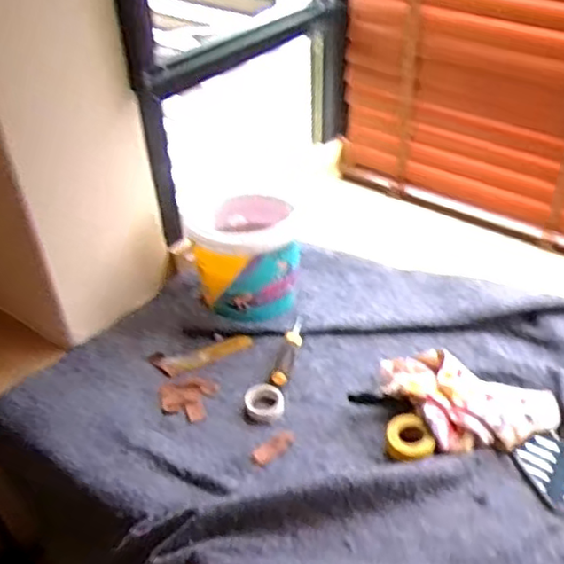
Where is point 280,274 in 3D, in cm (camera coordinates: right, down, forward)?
(-0.1, -1.2, 114.8)

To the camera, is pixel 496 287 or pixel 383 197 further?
pixel 383 197

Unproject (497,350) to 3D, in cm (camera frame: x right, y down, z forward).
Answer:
(36.4, 11.6, 108.3)

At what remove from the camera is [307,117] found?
1.575 metres

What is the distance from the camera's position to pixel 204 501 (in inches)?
32.99

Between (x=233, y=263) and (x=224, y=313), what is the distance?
0.302ft

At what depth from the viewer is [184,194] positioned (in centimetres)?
132.2

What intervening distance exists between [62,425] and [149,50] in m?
0.624

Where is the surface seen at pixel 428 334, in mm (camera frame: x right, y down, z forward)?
(260, 94, 1146)

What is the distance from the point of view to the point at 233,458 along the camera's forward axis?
3.062 feet

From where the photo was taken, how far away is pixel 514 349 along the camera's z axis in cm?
107.7

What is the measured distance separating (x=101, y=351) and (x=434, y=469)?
2.010ft

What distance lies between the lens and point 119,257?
3.957 ft

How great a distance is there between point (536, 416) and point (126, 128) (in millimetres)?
808

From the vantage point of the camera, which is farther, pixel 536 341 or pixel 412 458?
pixel 536 341

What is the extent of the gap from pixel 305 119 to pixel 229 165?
10.43 inches

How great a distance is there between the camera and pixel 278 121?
149.4 cm

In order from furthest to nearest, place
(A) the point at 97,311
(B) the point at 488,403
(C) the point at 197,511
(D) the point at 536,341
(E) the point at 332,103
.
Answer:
(E) the point at 332,103 > (A) the point at 97,311 > (D) the point at 536,341 > (B) the point at 488,403 > (C) the point at 197,511

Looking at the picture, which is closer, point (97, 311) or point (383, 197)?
point (97, 311)

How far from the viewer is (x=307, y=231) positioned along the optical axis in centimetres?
137.9

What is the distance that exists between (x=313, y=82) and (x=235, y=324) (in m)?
0.687

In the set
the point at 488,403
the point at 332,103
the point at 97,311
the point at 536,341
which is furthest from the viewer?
the point at 332,103

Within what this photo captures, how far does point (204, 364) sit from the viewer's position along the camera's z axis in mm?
1113
